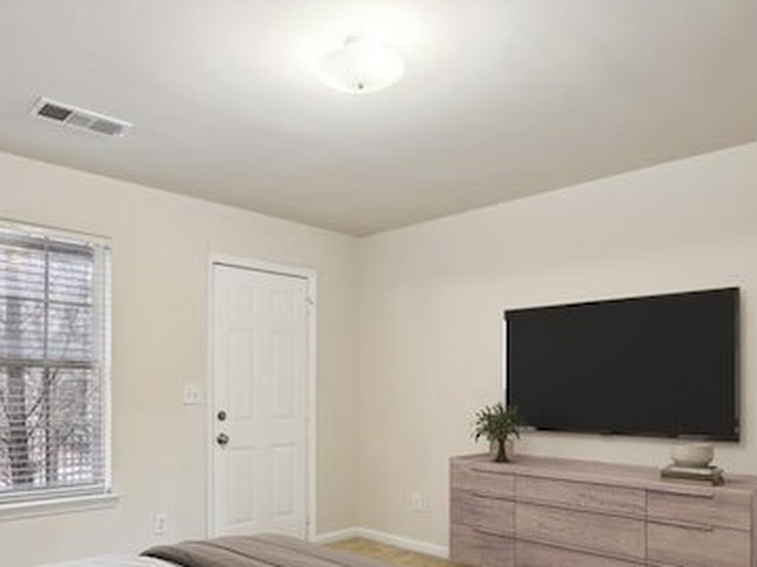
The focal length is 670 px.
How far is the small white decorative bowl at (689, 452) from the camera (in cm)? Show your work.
Endpoints: (670, 454), (715, 455)
Physical span ≈ 22.1 cm
Span in pixels = sqrt((715 - 670)^2 + (455 - 454)^2) = 45 px
Distance = focal length * physical span / span in pixels = 670 * 22.1 / 45 = 329.0 cm
